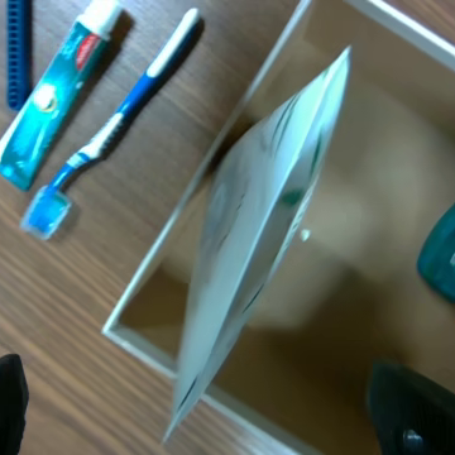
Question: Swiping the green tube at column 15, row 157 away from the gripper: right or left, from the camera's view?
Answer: Left.

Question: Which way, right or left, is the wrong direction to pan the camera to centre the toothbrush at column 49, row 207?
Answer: Right.

